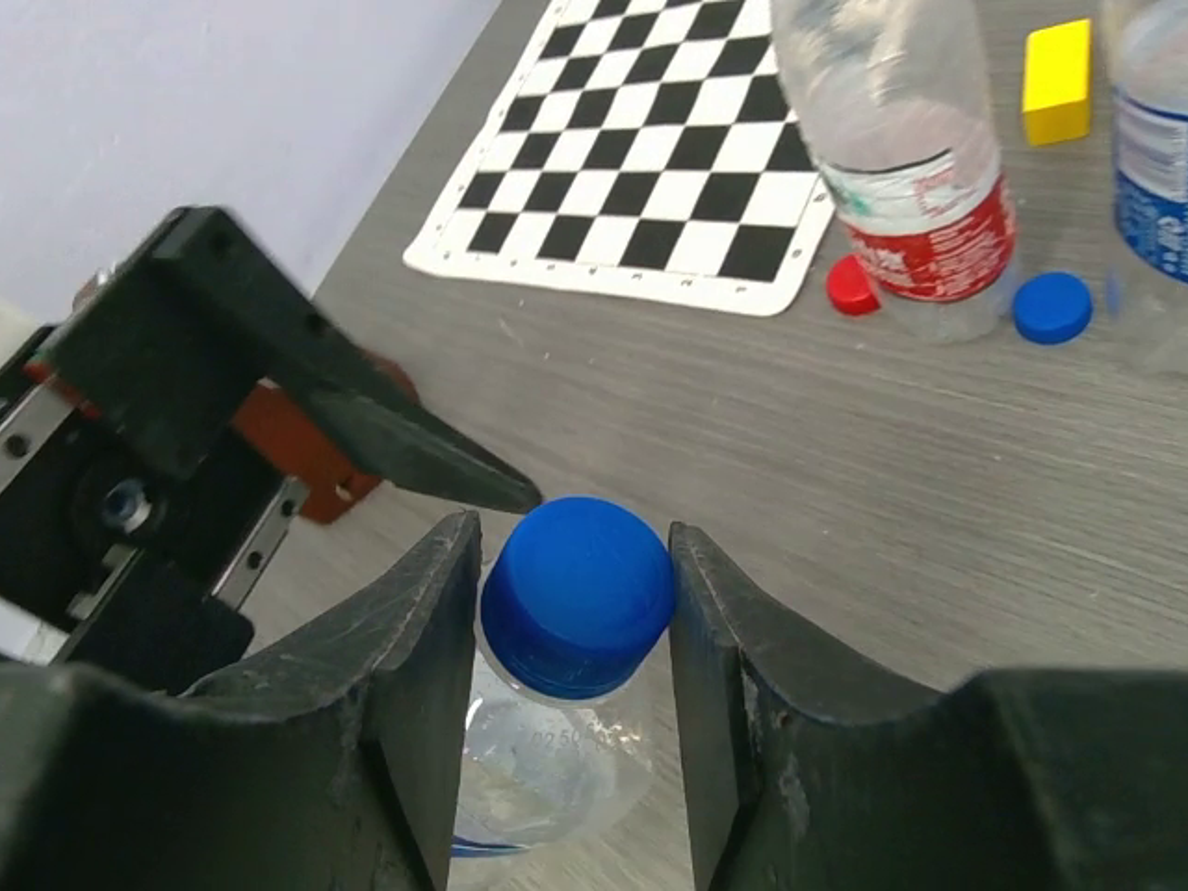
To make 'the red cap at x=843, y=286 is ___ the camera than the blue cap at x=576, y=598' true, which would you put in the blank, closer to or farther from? farther from
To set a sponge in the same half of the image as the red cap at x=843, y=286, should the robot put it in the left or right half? right
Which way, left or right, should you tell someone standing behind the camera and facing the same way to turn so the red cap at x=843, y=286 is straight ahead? right
